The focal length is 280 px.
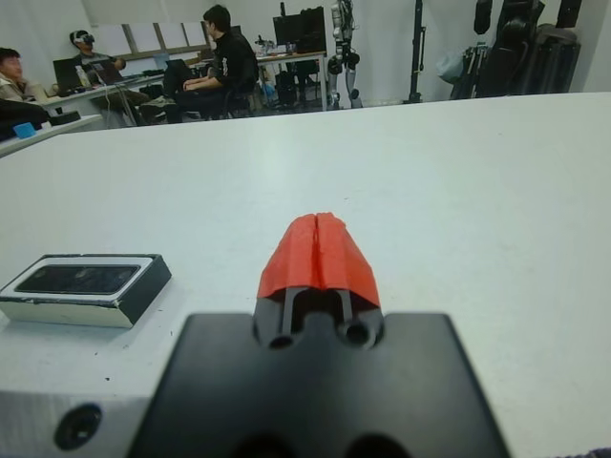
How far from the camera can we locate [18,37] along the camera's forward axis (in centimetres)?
226.0

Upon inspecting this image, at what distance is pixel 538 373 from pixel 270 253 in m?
0.18

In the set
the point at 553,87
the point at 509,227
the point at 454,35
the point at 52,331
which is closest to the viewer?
the point at 52,331

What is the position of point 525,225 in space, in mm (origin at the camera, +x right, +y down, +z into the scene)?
(167, -17, 224)

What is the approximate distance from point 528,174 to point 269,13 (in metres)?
3.73

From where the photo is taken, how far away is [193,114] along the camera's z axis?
2534 mm

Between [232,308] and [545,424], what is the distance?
0.538ft

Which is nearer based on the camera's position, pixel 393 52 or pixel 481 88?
pixel 481 88

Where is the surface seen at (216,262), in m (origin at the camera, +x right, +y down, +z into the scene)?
(-0.078, 0.013, 0.225)

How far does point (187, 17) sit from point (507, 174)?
4.61m

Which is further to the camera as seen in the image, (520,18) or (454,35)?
(454,35)

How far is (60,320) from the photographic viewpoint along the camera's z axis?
0.18 meters

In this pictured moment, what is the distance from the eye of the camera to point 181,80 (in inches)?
101.21

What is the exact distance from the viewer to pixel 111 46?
3.11m

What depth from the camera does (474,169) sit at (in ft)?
1.06

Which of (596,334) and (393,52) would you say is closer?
(596,334)

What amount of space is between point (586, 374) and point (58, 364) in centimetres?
27.1

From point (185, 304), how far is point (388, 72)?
3.27 m

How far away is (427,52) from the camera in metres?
2.56

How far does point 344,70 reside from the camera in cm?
261.7

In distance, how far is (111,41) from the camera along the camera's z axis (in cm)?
309.9

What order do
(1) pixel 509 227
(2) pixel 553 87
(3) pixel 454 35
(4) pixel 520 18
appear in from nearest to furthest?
(1) pixel 509 227, (4) pixel 520 18, (2) pixel 553 87, (3) pixel 454 35

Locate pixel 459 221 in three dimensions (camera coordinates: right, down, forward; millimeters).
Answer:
(121, -21, 238)
